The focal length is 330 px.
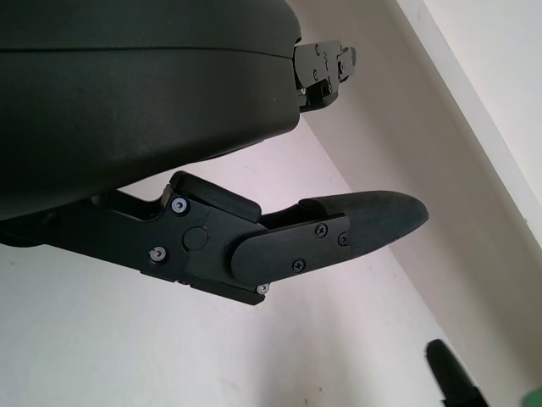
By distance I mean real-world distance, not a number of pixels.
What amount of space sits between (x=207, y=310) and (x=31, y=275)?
97 millimetres

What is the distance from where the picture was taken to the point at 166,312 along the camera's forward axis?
17.8cm

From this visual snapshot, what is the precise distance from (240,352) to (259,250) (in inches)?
5.93

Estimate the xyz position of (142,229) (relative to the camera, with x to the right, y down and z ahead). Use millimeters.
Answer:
(-29, 7, 74)

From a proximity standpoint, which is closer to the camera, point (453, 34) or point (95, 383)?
point (95, 383)

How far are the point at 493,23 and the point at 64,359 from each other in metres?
0.512

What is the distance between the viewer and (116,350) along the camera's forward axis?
148mm

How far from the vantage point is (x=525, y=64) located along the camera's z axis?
0.393m

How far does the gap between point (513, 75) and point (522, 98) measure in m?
0.030

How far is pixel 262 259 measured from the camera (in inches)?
3.34

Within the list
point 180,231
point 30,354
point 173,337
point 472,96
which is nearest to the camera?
point 180,231

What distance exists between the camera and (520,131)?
40.3 centimetres

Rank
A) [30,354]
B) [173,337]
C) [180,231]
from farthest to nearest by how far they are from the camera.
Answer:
1. [173,337]
2. [30,354]
3. [180,231]

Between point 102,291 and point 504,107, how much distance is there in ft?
1.527

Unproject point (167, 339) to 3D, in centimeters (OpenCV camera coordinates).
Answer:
(-5.3, 7.2, 17.0)

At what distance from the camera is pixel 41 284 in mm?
138

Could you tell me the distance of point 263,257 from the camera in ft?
0.279

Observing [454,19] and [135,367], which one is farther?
[454,19]

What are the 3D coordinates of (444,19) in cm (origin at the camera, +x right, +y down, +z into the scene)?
(20.5, -21.3, 38.9)

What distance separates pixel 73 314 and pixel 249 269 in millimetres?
103

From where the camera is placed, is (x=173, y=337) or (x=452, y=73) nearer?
(x=173, y=337)

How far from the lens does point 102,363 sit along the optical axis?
0.141 metres

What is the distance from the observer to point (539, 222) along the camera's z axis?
41.3cm
